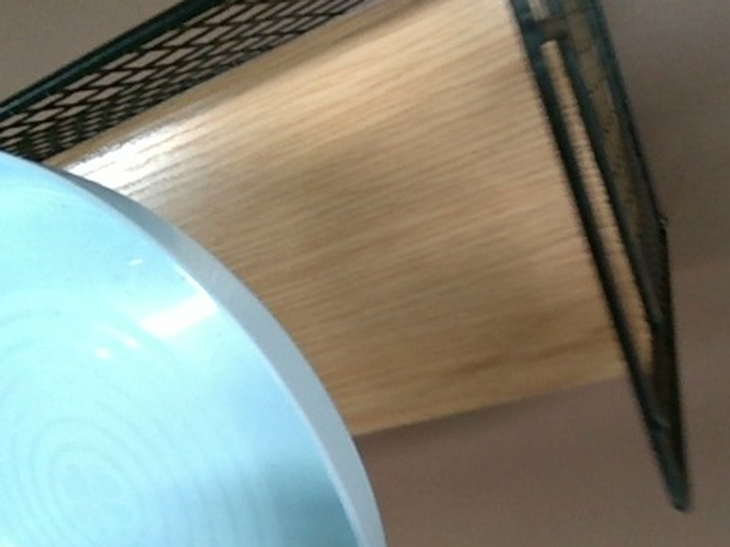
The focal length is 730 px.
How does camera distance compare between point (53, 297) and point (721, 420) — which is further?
point (721, 420)

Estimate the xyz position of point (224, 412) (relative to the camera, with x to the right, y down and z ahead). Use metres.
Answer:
(-0.031, 0.031, 0.165)

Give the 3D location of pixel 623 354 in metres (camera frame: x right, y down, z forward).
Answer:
(0.066, 0.021, 0.180)

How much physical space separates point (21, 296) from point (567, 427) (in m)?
0.357

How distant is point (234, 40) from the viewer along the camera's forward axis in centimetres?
22.6

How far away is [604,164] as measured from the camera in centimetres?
19.7

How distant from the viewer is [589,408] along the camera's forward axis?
44.2cm

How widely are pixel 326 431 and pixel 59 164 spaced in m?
0.221

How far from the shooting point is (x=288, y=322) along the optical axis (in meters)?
0.302

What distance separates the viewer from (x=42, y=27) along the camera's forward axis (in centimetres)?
47.5

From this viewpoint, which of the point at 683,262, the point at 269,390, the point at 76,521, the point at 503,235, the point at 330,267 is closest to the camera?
the point at 269,390

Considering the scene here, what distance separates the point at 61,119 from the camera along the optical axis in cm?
24.0

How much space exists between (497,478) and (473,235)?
10.75 inches

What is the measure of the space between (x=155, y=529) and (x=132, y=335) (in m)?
0.056

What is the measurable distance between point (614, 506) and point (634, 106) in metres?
0.259

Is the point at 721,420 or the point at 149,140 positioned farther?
the point at 721,420

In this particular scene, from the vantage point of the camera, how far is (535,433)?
46.2 cm

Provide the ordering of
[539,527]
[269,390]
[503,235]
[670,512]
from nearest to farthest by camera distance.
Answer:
1. [269,390]
2. [503,235]
3. [670,512]
4. [539,527]

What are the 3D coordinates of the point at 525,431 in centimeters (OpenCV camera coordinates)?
(10.5, 10.3, 46.3)

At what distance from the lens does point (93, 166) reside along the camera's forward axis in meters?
0.303

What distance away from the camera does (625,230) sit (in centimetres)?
21.0

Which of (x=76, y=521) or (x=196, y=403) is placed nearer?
(x=196, y=403)

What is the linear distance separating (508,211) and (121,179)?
153mm
